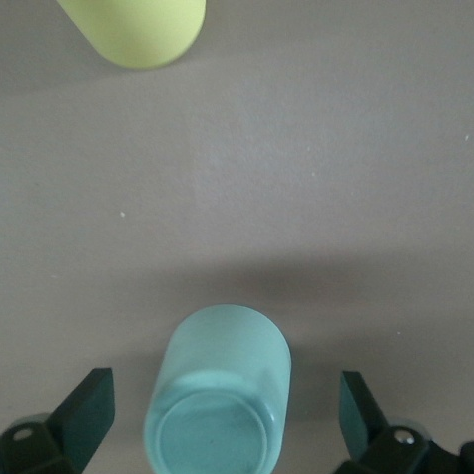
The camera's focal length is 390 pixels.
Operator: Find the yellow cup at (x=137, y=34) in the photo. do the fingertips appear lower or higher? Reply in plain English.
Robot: The fingertips are lower in the photo.
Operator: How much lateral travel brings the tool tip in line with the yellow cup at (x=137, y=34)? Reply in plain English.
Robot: From here, 4.8 centimeters to the left.
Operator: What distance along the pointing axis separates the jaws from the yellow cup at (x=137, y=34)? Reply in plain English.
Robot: 4.6 centimeters more.
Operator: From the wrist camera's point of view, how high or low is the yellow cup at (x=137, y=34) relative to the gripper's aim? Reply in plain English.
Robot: Go 15.9 centimeters up.
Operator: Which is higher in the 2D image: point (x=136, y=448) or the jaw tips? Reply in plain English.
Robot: The jaw tips are higher in the 2D image.
